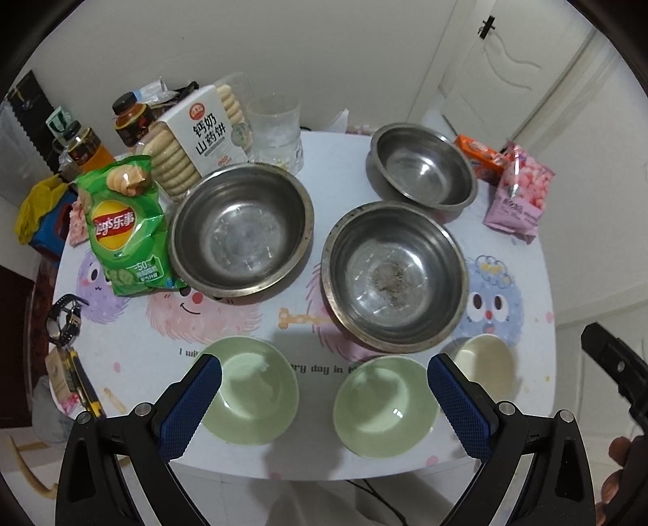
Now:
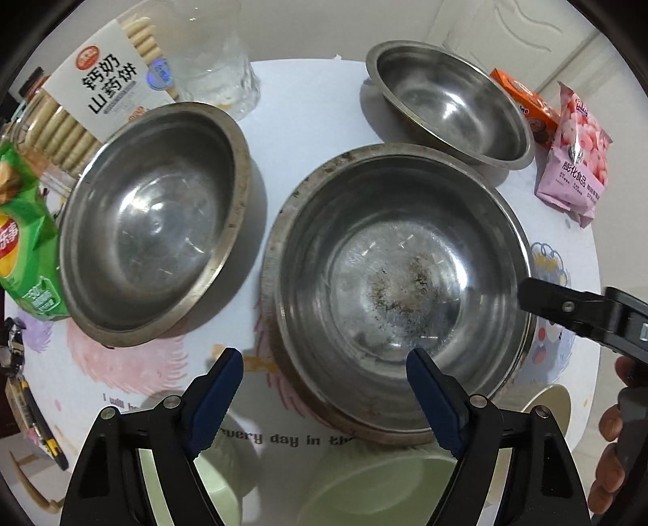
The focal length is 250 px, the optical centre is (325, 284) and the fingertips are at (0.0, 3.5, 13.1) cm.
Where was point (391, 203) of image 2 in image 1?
[382, 232]
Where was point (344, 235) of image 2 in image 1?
[356, 249]
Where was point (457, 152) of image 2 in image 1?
[421, 205]
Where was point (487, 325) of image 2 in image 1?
[438, 299]
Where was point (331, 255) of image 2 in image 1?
[349, 260]
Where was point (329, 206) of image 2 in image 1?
[350, 234]
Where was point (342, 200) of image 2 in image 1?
[357, 231]
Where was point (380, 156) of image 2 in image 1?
[378, 208]
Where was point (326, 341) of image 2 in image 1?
[348, 303]
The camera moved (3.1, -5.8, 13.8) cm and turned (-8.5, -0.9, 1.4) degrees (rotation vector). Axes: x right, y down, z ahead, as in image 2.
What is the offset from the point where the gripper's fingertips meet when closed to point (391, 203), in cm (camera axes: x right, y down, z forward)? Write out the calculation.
Same point in image 1: (382, 232)
Lens distortion: too large to triangulate
Depth by eye ~ 16.6 cm
Right of the camera ~ 4.7 cm
Down from the camera ~ -5.8 cm
Offset = (right, down, depth) - fingertips = (4.7, -5.8, 16.6) - (0.0, 3.5, 13.1) = (4.7, -9.3, 3.5) cm
Between the fingers? no
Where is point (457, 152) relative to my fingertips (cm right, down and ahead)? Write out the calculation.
Same point in image 1: (421, 205)
Lens distortion: too large to triangulate
Depth by eye ~ 14.8 cm
Right of the camera ~ 9.8 cm
Down from the camera ~ -9.9 cm
Offset = (right, down, depth) - fingertips = (9.8, -9.9, 14.8) - (0.0, 3.5, 13.1) = (9.8, -13.4, 1.7) cm
Between the fingers? no
